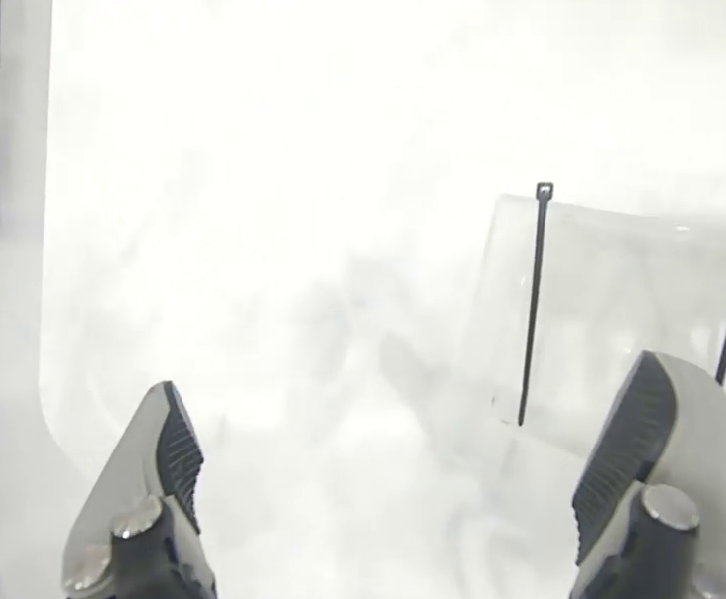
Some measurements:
Please identify which of the point at (110, 62) and the point at (647, 46) is nearest the camera.
(1) the point at (647, 46)
(2) the point at (110, 62)
Answer: (1)
In this photo, does the point at (31, 165) lie less than 130 cm from the point the shot was taken from?
(1) Yes
(2) No
Answer: (2)
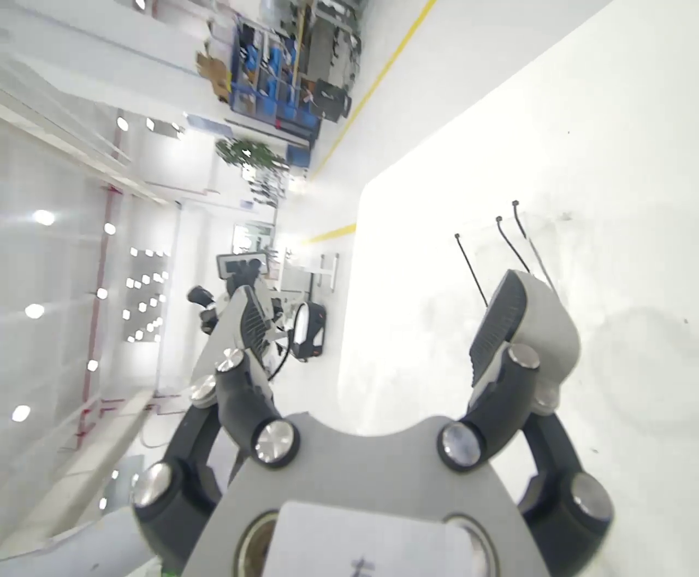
Please identify which of the point at (555, 60) and the point at (249, 72) is nearest the camera.
(1) the point at (249, 72)
(2) the point at (555, 60)
Answer: (2)
In this photo, does the point at (348, 125) lie less than 200 cm from the point the shot was taken from?
(1) No
(2) Yes
Answer: (1)
